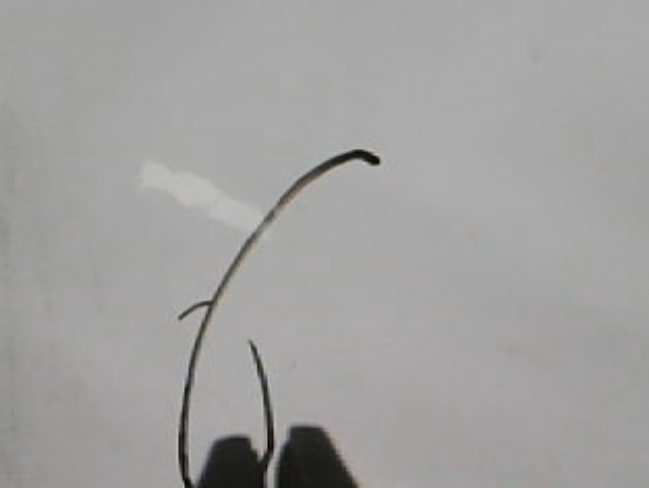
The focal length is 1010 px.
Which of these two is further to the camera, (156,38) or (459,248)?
(156,38)

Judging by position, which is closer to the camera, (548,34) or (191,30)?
(548,34)

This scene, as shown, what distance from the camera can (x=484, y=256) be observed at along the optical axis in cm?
27.4

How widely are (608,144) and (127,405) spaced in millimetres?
169

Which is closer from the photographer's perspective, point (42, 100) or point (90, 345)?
point (90, 345)

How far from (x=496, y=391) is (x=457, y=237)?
4.2cm

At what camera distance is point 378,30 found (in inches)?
11.62

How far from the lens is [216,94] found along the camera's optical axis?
12.64 inches

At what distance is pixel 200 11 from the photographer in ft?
1.077

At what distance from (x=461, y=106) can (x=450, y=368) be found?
71 mm

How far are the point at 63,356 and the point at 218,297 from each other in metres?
0.066

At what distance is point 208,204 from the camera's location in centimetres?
31.8

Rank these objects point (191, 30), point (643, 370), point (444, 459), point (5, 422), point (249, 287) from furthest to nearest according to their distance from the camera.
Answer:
point (5, 422) → point (191, 30) → point (249, 287) → point (444, 459) → point (643, 370)

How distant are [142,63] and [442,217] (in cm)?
12.2

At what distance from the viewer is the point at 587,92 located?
0.867 ft

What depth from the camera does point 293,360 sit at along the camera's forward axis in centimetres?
29.8

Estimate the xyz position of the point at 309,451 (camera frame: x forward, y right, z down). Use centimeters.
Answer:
(11.5, -0.2, 2.3)

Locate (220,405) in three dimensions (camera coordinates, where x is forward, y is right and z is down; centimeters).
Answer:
(30.9, -3.2, 4.9)

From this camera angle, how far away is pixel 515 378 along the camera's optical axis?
0.874ft

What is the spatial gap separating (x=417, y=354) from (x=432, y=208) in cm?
4.0

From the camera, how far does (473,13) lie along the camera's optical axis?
0.281 meters

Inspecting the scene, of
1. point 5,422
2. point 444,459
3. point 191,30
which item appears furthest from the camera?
point 5,422

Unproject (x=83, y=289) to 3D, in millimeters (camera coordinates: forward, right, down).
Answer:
(339, -81, 15)
